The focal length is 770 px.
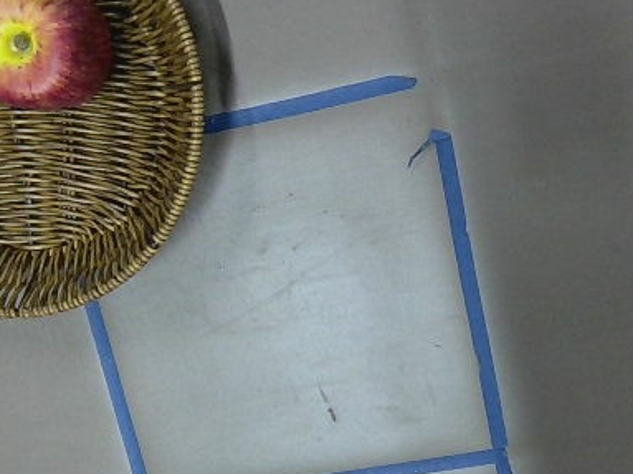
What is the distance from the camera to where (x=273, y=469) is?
1.623 feet

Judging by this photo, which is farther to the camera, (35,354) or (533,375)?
(35,354)

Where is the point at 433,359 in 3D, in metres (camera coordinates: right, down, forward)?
(0.072, 0.075, 0.465)

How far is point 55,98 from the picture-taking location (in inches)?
16.29

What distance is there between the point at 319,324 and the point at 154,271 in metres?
0.108

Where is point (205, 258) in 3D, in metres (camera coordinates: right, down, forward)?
(-0.068, 0.013, 0.478)

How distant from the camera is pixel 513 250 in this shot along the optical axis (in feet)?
1.466

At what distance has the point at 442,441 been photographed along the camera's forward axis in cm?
47.3

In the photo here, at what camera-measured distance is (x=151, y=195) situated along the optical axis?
1.507 ft

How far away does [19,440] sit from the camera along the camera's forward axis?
0.520m

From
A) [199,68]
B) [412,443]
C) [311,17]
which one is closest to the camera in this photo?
[199,68]

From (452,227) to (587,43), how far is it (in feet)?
0.415

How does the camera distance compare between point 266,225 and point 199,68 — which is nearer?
point 199,68

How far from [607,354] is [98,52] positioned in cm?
33.8

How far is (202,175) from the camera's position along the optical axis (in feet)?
1.540

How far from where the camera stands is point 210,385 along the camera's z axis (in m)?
0.491

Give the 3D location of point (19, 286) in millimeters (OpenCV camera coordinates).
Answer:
(-179, 30, 474)

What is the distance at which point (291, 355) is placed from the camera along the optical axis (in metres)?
0.480

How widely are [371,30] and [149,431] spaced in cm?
28.9

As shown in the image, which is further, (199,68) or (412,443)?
(412,443)

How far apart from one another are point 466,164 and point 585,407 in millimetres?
166

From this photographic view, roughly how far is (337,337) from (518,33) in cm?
20.7

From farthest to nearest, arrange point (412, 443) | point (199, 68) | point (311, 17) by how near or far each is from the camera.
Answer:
point (412, 443)
point (311, 17)
point (199, 68)
